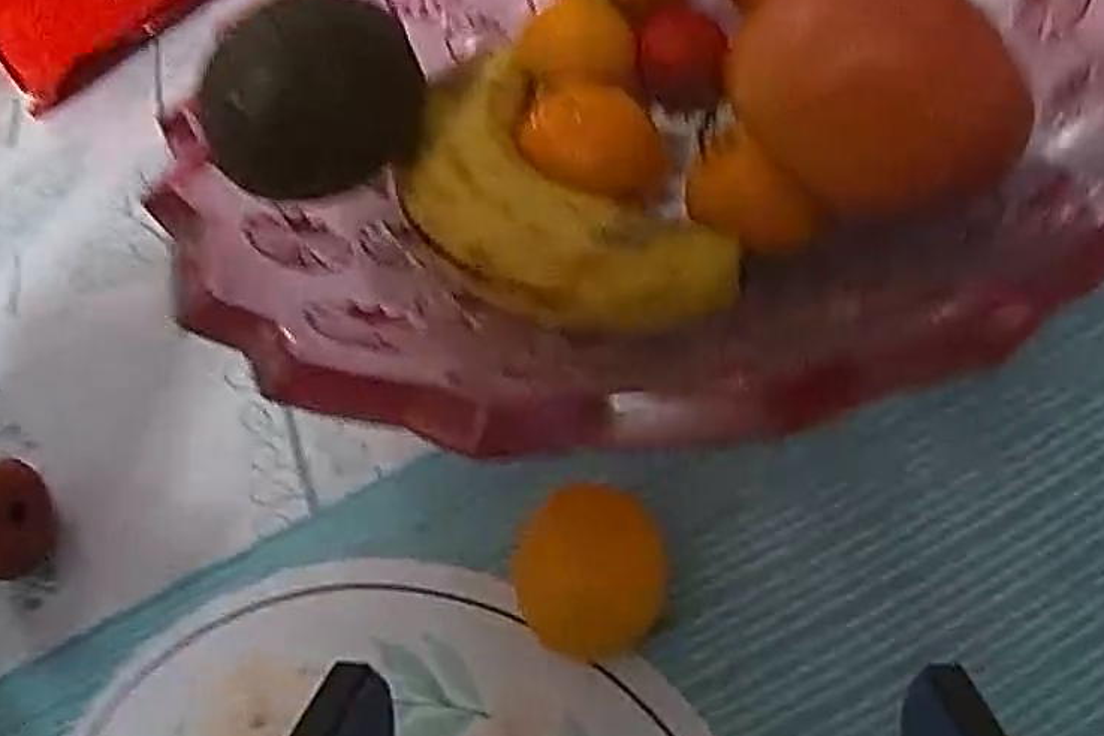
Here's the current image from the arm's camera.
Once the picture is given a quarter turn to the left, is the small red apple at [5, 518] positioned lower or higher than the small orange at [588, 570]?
lower

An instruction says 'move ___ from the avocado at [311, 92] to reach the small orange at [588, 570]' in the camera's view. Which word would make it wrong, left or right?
left

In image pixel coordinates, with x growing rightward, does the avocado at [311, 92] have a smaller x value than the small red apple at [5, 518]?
no

